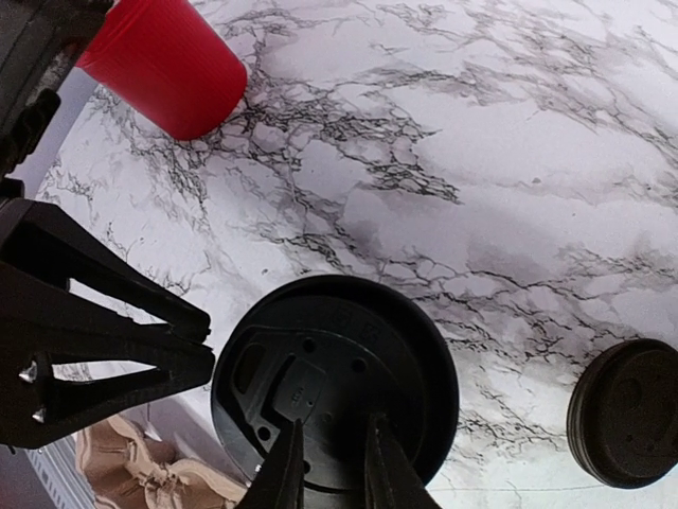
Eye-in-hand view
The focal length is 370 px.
Q1. Tap the glossy red cup on its right side, camera view. Does the glossy red cup end up farther or closer, relative to the black lid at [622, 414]?
A1. farther

Q2. To approach the glossy red cup from its side facing toward the gripper, should you come in from the left or right, in the camera's view?
A2. right

Q3. A robot reported the black lid as the more distant object compared with the glossy red cup. Was that report accurate?
A3. no

Q4. If a torch held at the camera lights two identical objects, which ends up lit more strongly, the black lid or the glossy red cup?
A4. the black lid

